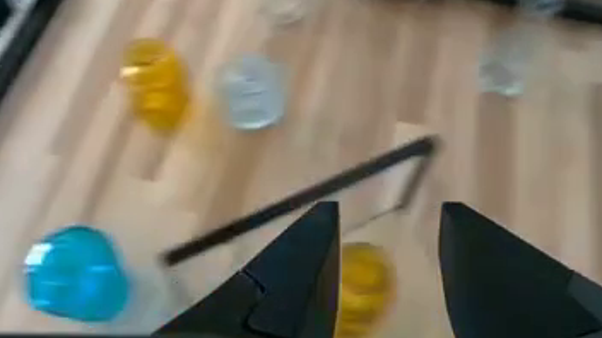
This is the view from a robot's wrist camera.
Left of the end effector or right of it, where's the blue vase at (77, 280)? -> Should be left.
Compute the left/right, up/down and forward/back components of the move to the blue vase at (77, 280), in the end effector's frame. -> Move the gripper 8.3 inches left, 7.5 inches down and 9.8 inches forward.
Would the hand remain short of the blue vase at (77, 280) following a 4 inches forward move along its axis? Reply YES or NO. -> YES
